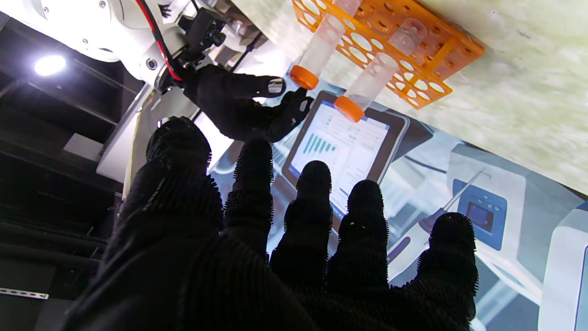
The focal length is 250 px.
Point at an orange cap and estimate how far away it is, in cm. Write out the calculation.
Location: (305, 78)
Edges: (291, 69), (316, 86)
Size in the image = sqrt((316 - 291)**2 + (86 - 69)**2) = 30 px
Physical size ~ 3.4 cm
Depth = focal length * physical size / size in the image = 250 * 3.4 / 30 = 28.3 cm
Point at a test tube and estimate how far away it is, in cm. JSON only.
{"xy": [352, 104], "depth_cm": 26.7}
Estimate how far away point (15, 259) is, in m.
1.902
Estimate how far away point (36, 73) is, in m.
2.733
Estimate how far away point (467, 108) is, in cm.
36.5
